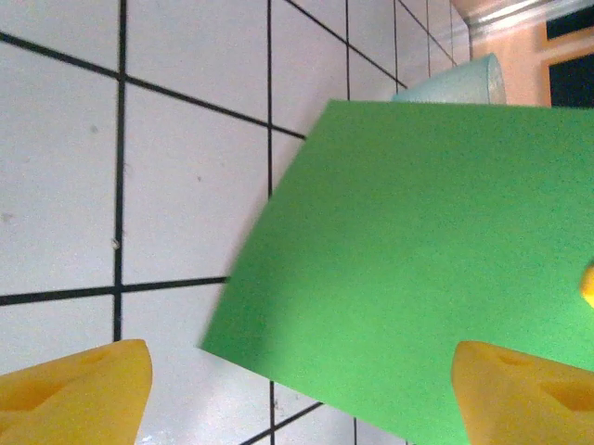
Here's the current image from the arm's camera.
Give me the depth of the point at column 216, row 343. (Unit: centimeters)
About 19.8 cm
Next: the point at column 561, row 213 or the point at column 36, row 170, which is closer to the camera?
The point at column 36, row 170
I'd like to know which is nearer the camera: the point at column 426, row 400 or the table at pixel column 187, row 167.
The point at column 426, row 400
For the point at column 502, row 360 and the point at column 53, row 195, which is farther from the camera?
The point at column 53, row 195
